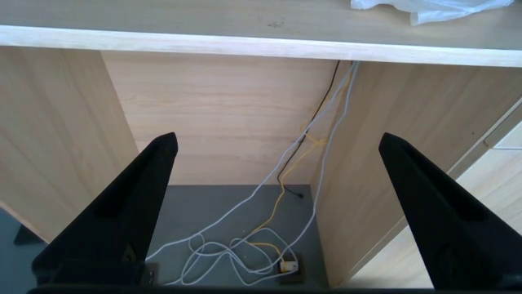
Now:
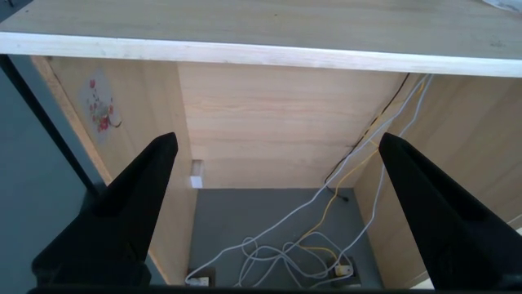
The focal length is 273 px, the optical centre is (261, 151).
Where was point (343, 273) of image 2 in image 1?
[288, 269]
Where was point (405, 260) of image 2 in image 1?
[342, 256]
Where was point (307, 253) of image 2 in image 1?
[253, 249]
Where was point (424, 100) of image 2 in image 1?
[353, 94]
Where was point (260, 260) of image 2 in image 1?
[205, 255]
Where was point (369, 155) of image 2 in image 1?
[317, 151]
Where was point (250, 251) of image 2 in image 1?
[196, 246]
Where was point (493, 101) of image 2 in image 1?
[397, 92]
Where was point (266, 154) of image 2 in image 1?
[212, 150]
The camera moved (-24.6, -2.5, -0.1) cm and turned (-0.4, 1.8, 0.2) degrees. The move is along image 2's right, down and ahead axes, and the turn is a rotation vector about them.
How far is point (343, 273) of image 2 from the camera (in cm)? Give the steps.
Same point in image 1: (288, 269)
Lens distortion: small
With the camera's turn undone = (288, 269) rotated by (0.4, -1.8, -0.2) degrees = (280, 266)
Shift in x = 280 - 343 = -63 px
Pixels from centre = 280 - 261 = 19 px
Depth = (focal length × move right - pixels from centre × move ahead) / shift = (273 × (-24.6) - 19 × (-0.1)) / (-63) = (-6715.8 - (-1.9)) / (-63) = -6713.9 / (-63) = 106.6 cm
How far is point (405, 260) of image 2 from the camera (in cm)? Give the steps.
Same point in image 1: (342, 256)
Lens distortion: small
With the camera's turn undone = (342, 256) rotated by (0.4, -1.8, -0.2) degrees = (333, 253)
Shift in x = 333 - 405 = -72 px
Pixels from centre = 333 - 261 = 72 px
Depth = (focal length × move right - pixels from centre × move ahead) / shift = (273 × (-24.6) - 72 × (-0.1)) / (-72) = (-6715.8 - (-7.2)) / (-72) = -6708.6 / (-72) = 93.2 cm
